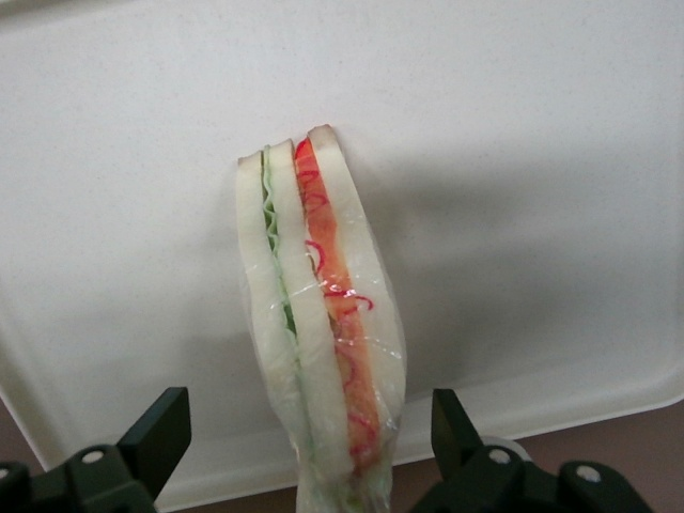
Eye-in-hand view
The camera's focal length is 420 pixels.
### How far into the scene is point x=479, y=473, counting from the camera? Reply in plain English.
Depth: 0.098m.

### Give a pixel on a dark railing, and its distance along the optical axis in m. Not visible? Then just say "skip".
skip

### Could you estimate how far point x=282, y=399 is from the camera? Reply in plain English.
0.139m or so.

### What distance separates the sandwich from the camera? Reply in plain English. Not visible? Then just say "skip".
About 0.142m.

